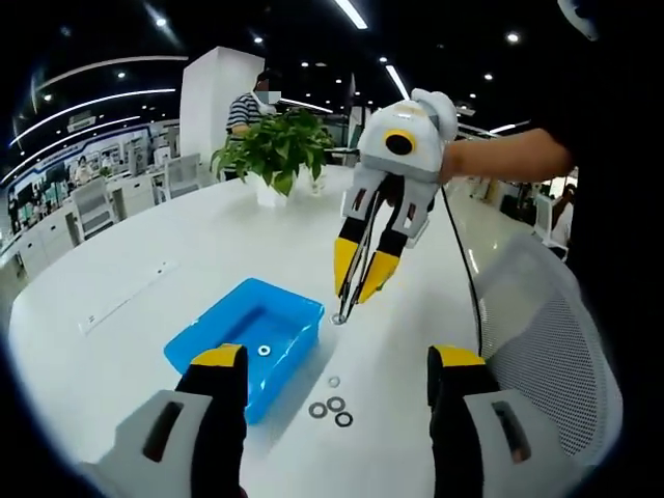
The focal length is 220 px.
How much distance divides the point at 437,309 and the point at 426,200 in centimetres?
22.2

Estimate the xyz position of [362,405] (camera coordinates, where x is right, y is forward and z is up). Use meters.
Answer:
(0.028, 0.192, -0.167)

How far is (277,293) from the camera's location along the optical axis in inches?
11.03

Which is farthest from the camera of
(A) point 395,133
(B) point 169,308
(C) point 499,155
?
(B) point 169,308

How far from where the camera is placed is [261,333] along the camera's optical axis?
0.268m

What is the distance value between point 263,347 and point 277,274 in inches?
6.62

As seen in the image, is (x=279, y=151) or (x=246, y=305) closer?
(x=246, y=305)

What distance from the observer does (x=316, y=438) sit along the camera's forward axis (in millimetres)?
154

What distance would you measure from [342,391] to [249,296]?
0.588 ft

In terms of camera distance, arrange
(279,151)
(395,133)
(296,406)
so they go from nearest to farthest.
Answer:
(395,133) < (296,406) < (279,151)

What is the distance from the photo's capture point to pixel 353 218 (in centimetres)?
19.7

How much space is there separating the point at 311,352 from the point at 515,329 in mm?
335

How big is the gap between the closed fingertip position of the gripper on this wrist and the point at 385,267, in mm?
83

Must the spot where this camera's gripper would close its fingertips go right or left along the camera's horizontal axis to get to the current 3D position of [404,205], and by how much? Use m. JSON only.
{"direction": "right", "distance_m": 0.058}

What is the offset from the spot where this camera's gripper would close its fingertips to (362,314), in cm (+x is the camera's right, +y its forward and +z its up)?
(3.5, 20.4, -3.9)

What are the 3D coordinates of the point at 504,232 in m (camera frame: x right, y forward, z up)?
(2.985, 3.061, 0.304)

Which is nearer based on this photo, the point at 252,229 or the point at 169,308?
the point at 169,308

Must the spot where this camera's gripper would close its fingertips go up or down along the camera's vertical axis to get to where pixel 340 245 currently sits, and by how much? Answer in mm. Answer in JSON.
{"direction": "up", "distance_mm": 63}

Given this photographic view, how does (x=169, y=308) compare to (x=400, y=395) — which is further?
(x=169, y=308)

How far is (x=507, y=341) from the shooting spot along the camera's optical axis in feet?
0.869

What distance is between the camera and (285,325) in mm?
286

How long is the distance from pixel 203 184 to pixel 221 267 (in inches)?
97.79

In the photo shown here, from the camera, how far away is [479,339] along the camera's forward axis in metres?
0.275

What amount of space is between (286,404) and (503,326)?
1.204ft

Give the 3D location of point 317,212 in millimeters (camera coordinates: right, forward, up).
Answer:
(-60, 698, 122)

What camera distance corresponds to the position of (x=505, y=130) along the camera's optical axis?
154.37 inches

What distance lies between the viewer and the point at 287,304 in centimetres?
27.9
